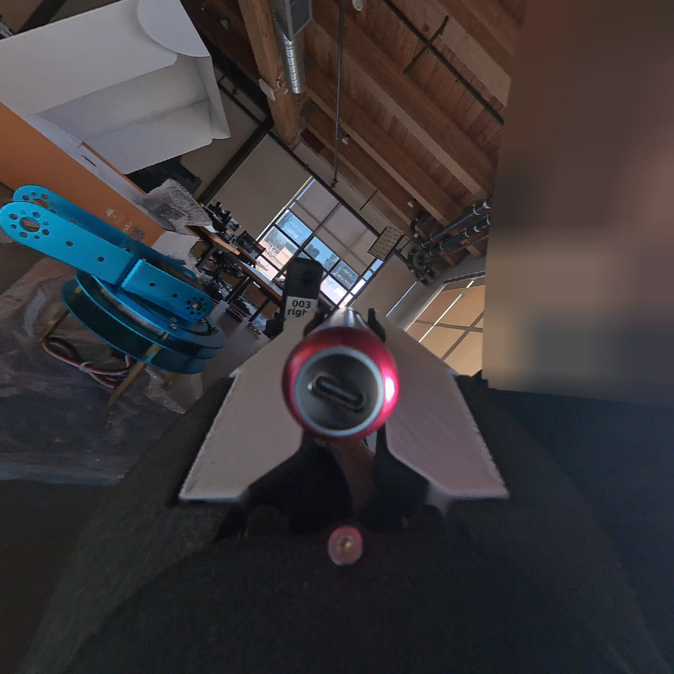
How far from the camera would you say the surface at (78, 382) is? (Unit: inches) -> 9 in
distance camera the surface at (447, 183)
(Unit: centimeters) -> 453 cm
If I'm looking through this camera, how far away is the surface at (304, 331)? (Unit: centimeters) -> 12 cm
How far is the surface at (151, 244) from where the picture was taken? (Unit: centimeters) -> 50 cm
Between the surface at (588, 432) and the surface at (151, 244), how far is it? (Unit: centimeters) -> 59 cm
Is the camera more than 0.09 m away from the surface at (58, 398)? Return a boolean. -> true
